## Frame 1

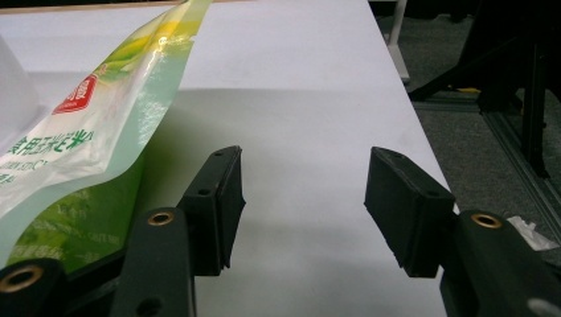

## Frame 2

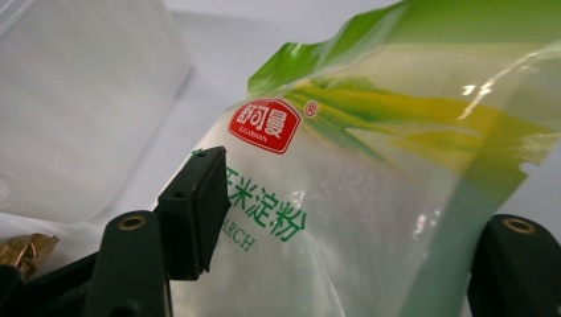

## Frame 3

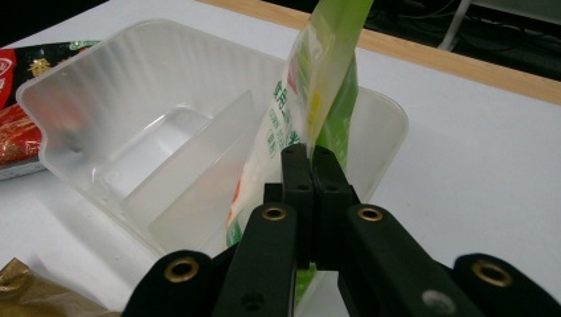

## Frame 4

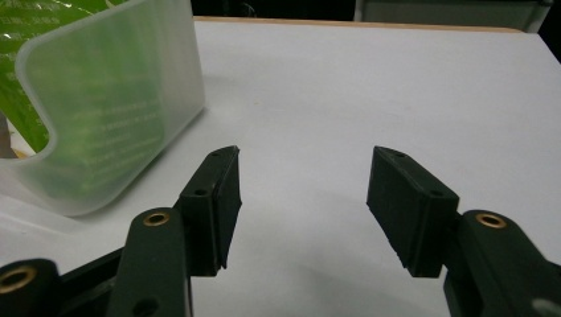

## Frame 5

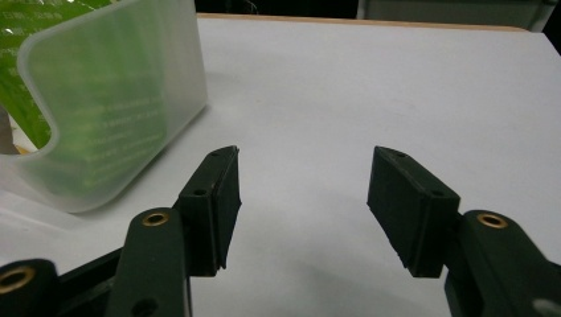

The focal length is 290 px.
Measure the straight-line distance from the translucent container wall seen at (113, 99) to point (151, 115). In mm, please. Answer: approx. 30 millimeters
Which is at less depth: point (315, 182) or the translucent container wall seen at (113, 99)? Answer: the translucent container wall seen at (113, 99)
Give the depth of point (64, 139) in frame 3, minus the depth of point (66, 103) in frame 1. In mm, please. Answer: 94 millimeters
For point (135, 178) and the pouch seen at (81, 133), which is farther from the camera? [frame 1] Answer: point (135, 178)
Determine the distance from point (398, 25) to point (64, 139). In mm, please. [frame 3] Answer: approx. 1822 millimeters
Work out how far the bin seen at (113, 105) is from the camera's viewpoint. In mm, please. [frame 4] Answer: approx. 143 millimeters
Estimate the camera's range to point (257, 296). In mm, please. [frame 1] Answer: approx. 116 millimeters
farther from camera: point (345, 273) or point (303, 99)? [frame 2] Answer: point (303, 99)
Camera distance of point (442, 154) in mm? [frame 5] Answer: approx. 174 millimeters
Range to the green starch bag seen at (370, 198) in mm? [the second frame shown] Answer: approx. 77 millimeters
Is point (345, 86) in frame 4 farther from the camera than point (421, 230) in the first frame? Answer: yep
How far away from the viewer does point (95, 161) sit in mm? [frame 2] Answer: approx. 142 millimeters
